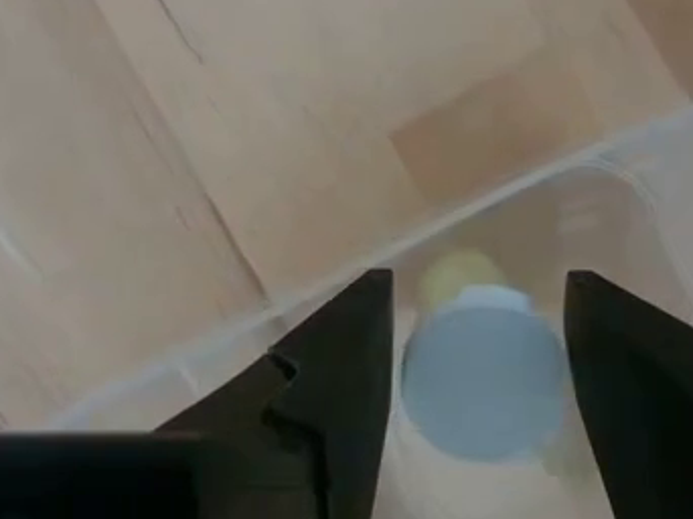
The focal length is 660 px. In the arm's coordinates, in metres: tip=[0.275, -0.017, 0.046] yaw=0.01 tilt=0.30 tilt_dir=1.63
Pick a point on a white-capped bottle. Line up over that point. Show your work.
White-capped bottle: pixel (479, 386)
Spot straight below the gripper: (493, 293)
Gap right in the image ≈ -0.002 m
Gap up in the image ≈ -0.011 m
Image right, in the arm's axes = (cos(yaw), sin(yaw)) = (cos(0.01), sin(0.01)) = (1.000, 0.010)
Image up, in the arm's axes = (-sin(yaw), cos(yaw)) = (-0.010, 1.000)
Move = gap right * image right + gap up * image up = -0.002 * (1.000, 0.010) + (-0.011) * (-0.010, 1.000) = (-0.002, -0.011) m
Target = tip + move = (0.275, -0.017) + (-0.002, -0.011) = (0.273, -0.028) m
Length of the move = sqrt((-0.002)^2 + (-0.011)^2) = 0.011 m
Lined up already (within 0.02 m)? 0.011 < 0.02, so yes
